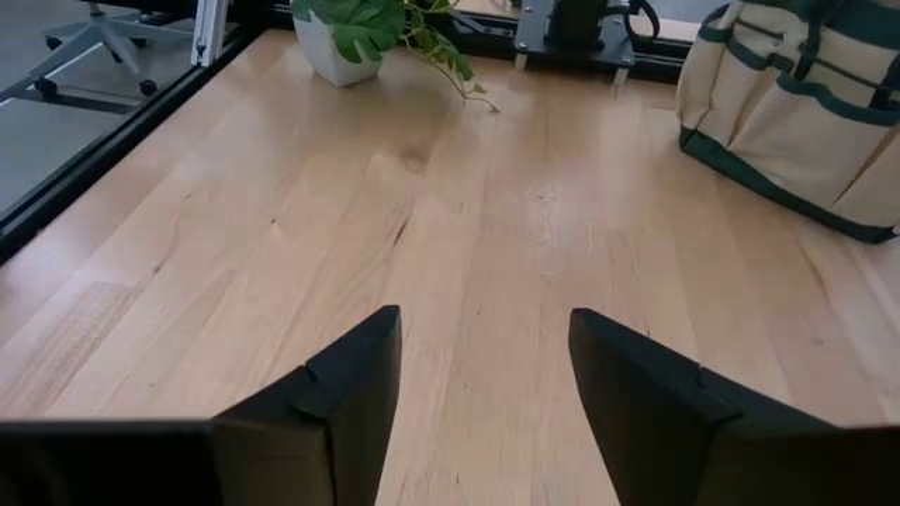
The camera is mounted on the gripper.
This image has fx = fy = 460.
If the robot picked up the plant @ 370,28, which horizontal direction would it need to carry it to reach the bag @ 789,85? right
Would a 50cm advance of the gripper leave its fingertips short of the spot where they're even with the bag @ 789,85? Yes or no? No
